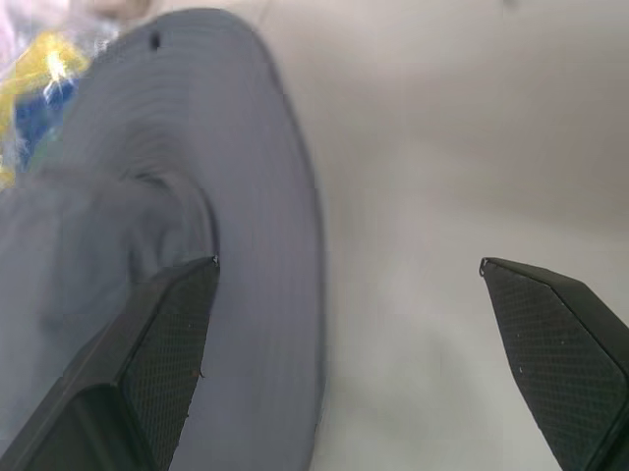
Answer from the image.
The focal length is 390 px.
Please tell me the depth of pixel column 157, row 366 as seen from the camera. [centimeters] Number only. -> 7
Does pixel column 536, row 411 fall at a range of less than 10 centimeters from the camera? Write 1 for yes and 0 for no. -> 1
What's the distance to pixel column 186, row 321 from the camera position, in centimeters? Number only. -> 8
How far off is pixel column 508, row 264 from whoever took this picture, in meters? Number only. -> 0.09
